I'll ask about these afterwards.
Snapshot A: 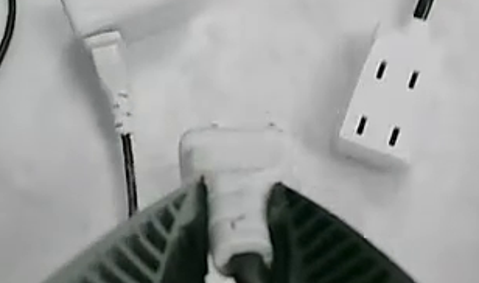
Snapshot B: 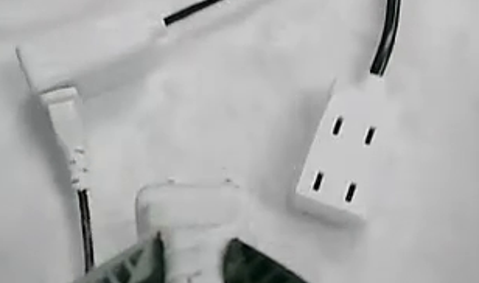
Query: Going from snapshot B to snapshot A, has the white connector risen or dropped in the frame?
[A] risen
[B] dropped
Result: [A] risen
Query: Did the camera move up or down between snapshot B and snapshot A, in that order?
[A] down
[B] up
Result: [A] down
